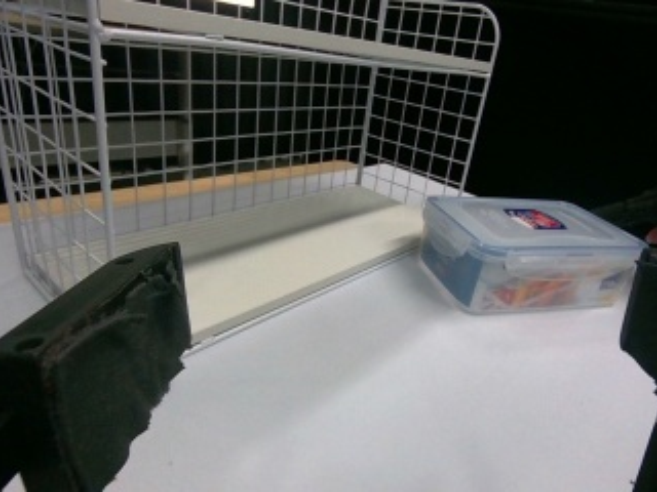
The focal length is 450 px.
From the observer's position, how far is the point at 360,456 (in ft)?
0.783

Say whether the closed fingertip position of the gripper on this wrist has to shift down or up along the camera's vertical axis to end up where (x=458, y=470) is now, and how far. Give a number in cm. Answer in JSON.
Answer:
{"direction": "down", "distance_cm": 11.4}

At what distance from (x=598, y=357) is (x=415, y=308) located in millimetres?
152

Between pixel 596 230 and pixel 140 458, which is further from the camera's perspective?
pixel 596 230

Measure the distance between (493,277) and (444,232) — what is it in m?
0.066

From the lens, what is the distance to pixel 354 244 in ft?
1.464

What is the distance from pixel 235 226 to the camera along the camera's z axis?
17.76 inches

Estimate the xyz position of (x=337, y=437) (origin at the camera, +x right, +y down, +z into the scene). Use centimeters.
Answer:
(0.5, 10.7, 24.9)

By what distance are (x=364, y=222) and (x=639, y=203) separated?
0.293m

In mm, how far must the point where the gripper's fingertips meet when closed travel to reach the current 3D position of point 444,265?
310

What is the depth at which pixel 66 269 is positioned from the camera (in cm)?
34.8

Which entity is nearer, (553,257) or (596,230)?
(553,257)

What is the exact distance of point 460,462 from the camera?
24.0cm

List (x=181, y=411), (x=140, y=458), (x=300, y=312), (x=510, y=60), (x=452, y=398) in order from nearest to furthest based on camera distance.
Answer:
(x=140, y=458) < (x=181, y=411) < (x=452, y=398) < (x=300, y=312) < (x=510, y=60)

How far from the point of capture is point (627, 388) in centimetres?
31.1

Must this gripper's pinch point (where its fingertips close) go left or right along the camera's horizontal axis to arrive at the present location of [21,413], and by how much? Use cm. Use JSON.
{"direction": "left", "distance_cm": 5.7}

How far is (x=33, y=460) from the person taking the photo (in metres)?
0.061

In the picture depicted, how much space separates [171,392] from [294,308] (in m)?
0.119

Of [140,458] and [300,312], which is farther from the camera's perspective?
[300,312]

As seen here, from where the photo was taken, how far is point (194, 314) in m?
0.314

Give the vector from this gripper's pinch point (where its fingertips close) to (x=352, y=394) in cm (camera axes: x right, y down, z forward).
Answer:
(-0.4, 8.6, 16.6)

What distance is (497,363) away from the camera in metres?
0.322

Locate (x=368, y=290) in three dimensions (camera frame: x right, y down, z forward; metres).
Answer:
(0.036, 0.040, 0.399)

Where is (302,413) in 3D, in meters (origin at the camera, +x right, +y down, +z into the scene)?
(-0.015, 0.098, 0.261)

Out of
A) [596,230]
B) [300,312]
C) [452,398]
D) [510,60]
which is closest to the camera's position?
[452,398]

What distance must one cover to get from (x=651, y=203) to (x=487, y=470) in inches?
13.59

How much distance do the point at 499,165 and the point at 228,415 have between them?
4.009 feet
